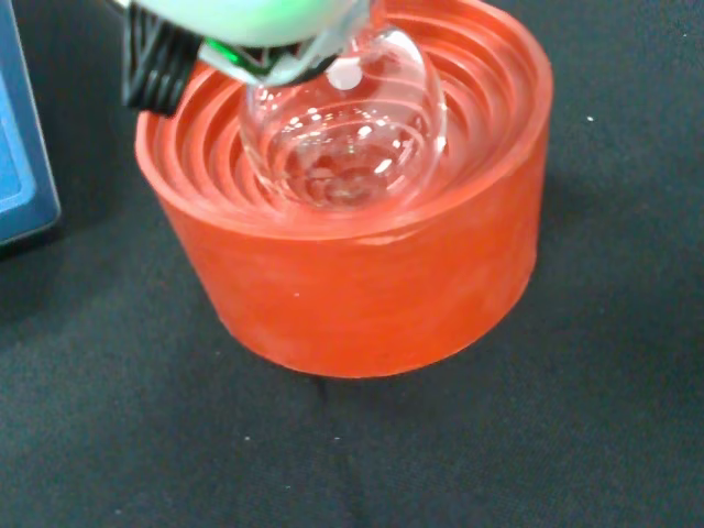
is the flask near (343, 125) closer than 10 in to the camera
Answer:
yes
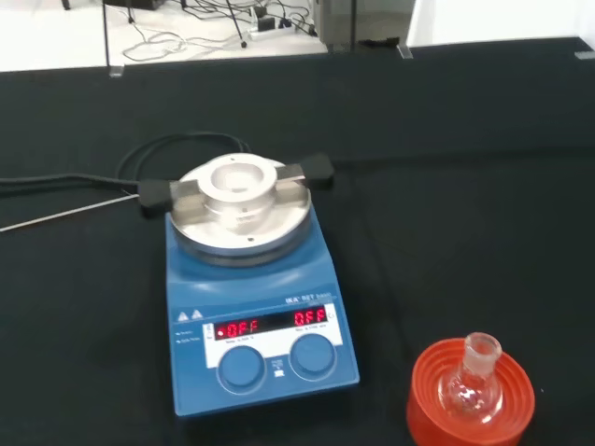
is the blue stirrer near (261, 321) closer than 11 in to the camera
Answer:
no
